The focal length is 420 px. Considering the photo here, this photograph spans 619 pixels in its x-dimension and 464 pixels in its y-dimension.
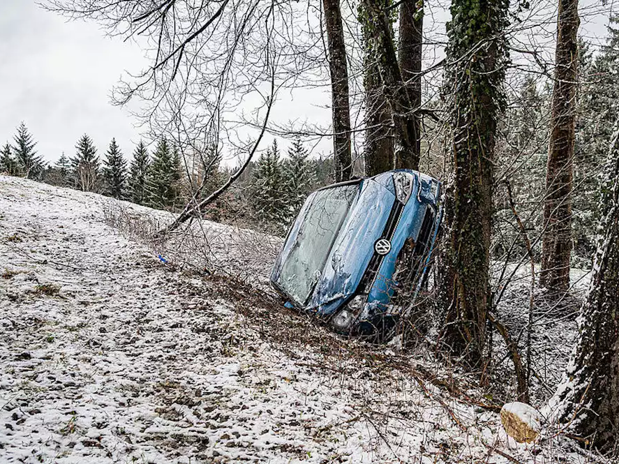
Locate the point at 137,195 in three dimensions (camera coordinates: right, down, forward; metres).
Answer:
(-12.60, -2.68, 33.02)

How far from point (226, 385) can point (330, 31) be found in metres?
6.42

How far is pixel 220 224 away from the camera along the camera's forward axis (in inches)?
564

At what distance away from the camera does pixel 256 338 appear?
4738 mm

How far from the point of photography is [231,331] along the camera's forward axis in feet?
16.1

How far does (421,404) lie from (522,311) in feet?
14.7

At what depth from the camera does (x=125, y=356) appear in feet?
13.7

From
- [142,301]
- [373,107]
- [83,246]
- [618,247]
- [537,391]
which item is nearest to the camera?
[618,247]

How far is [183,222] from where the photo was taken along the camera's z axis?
1053 centimetres

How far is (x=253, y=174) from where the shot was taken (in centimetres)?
2738

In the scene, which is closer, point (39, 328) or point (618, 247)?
point (618, 247)

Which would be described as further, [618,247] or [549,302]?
[549,302]

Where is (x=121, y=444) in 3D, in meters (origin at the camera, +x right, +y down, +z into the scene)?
(-1.18, 1.35, 2.84)

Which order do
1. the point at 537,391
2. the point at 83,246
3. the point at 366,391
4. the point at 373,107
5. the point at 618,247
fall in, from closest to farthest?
the point at 618,247
the point at 366,391
the point at 537,391
the point at 373,107
the point at 83,246

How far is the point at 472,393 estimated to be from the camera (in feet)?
12.9

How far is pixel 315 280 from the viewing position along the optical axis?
569 centimetres

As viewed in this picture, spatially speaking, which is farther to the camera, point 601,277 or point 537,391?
point 537,391

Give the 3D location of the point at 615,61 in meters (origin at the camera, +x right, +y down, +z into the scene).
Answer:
(8.38, -4.68, 10.77)

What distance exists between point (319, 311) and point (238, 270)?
136 inches

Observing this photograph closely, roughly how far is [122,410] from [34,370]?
2.96 ft

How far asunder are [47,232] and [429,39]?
26.0 ft

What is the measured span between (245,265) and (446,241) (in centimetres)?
544

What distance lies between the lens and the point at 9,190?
43.9ft
